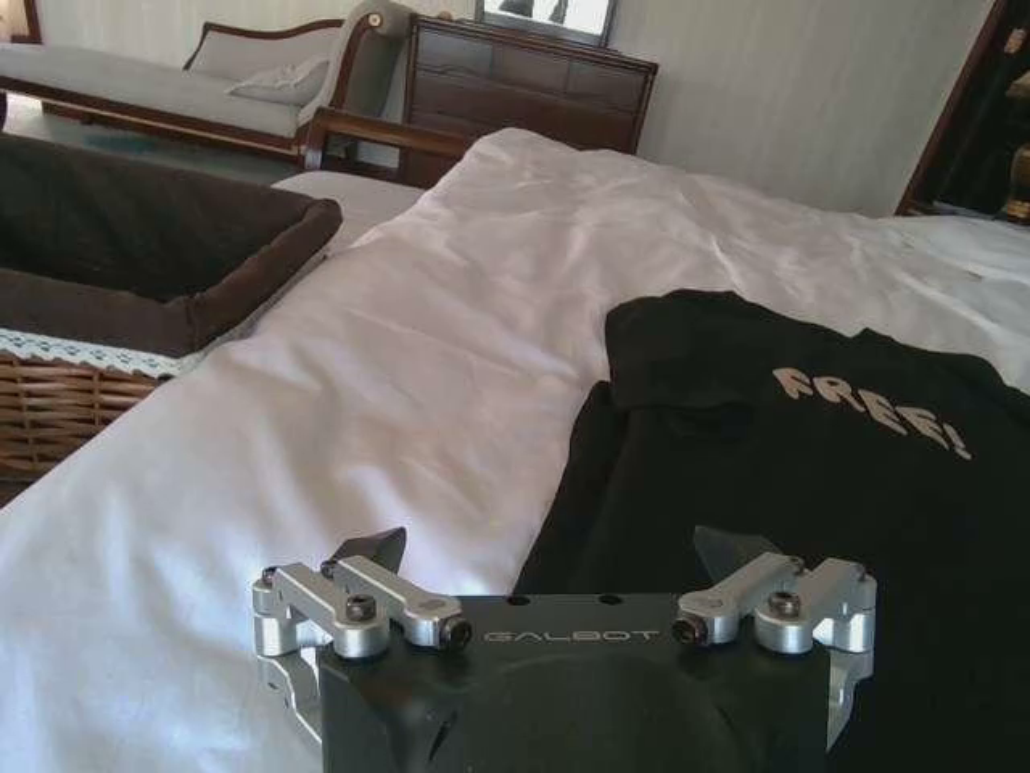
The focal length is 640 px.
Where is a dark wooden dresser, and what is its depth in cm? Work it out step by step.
Pixel: (480, 79)
Endpoints: (410, 68), (646, 111)
Apparent span = √((646 - 410)² + (111 - 68)²) = 240 px
Real span ≈ 109.1 cm
Depth = focal length · real span / apparent span = 640 · 109.1 / 240 = 290.9 cm
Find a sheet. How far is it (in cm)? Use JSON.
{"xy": [409, 390], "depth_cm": 39.9}
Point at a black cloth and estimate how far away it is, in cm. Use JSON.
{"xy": [713, 427], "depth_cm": 43.3}
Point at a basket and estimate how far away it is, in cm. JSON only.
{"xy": [55, 403], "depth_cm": 41.0}
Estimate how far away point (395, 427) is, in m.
0.36
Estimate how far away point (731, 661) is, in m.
0.12
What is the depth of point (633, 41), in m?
3.15
